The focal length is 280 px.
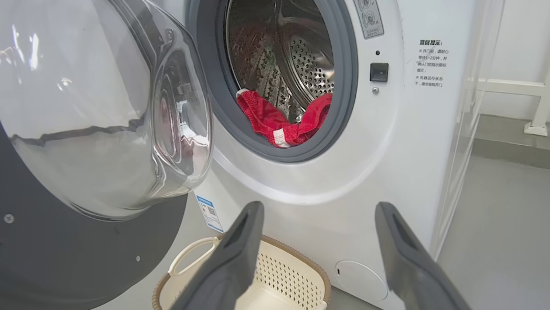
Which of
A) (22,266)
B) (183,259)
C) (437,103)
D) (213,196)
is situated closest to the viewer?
(22,266)

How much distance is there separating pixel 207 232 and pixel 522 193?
0.955m

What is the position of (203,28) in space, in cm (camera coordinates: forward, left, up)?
(52.1, 11.9, 21.2)

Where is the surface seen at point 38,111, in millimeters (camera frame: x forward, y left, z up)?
(250, 190, 34)

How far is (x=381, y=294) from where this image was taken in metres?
0.474

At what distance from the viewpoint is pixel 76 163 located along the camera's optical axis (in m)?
0.273

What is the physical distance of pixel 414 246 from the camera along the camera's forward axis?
77 mm

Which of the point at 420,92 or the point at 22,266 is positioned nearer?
the point at 22,266

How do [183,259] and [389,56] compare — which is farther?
[183,259]

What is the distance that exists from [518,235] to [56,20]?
0.930m

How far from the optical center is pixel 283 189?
1.785 feet

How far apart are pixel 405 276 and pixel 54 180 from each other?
293mm

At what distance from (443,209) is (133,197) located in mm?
412

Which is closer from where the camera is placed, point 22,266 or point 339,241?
point 22,266

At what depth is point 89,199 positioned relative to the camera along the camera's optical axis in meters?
0.287

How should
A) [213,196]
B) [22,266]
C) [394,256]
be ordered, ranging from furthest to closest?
[213,196] → [22,266] → [394,256]

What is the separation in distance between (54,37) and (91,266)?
0.688 ft

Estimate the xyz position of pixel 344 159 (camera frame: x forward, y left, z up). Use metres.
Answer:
(0.423, -0.105, -0.007)

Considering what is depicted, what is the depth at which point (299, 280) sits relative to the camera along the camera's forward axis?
1.733 ft

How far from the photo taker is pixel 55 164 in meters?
0.259

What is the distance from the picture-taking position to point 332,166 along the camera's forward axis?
1.455ft

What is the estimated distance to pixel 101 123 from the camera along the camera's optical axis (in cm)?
29.0

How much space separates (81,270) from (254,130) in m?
0.364
